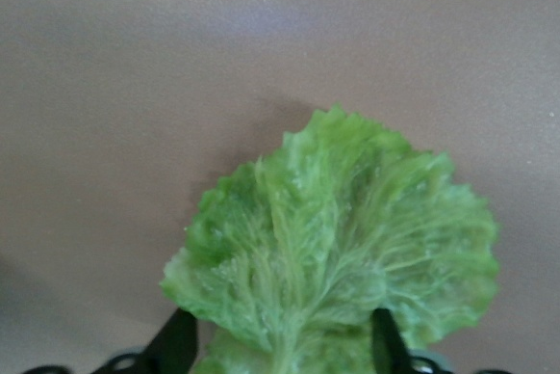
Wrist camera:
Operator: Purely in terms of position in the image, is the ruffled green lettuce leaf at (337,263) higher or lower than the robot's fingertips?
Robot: Higher.
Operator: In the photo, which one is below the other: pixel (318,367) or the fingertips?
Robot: Pixel (318,367).
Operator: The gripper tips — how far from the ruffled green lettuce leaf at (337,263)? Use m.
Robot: About 0.048 meters.
